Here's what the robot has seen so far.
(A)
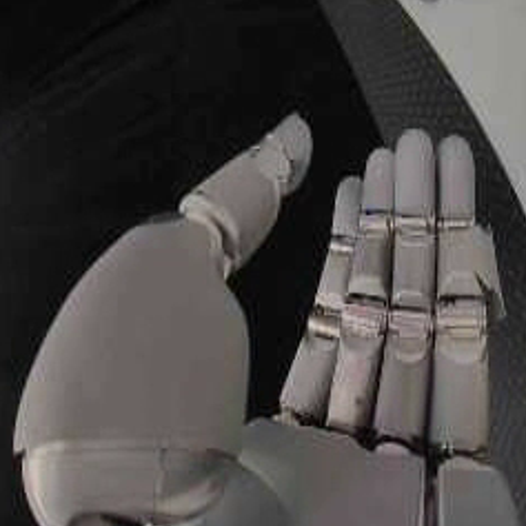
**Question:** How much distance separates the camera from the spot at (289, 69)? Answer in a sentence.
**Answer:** I'd say 83.1 centimetres.

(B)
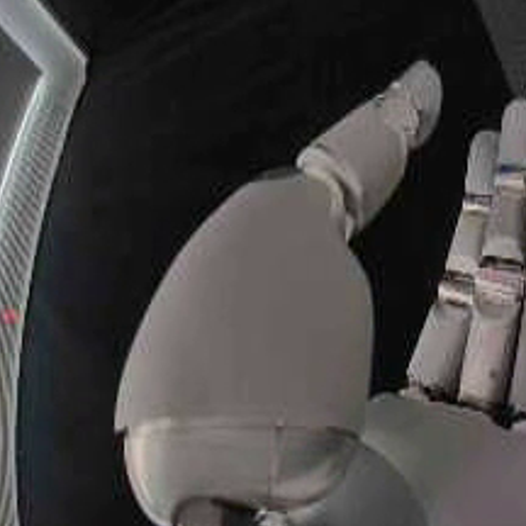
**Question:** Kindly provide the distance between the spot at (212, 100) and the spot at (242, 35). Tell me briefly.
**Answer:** Approximately 20.9 centimetres.

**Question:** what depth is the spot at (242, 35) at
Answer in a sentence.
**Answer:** It's roughly 101.9 centimetres from the lens.

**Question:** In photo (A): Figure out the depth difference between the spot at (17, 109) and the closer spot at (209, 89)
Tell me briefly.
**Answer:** By about 23.7 centimetres.

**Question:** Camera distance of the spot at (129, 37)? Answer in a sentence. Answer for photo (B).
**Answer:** I'd say 139.4 centimetres.

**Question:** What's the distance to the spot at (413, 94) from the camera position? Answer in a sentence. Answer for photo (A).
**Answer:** The camera is 24.0 centimetres from the spot at (413, 94).

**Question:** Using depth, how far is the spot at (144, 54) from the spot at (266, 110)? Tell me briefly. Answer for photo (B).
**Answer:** Straight line: 73.6 centimetres.

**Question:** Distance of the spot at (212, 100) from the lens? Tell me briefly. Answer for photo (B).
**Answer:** 100.5 centimetres from the camera.

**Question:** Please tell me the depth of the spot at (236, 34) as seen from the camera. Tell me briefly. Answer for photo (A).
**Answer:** Roughly 90.4 centimetres from the viewpoint.

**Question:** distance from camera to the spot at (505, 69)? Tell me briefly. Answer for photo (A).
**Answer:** 11.9 centimetres from the camera.

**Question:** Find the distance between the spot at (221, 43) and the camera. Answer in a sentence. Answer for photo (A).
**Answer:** That's 90.5 centimetres.

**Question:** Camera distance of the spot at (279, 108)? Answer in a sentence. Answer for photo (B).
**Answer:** The depth is 87.2 centimetres.

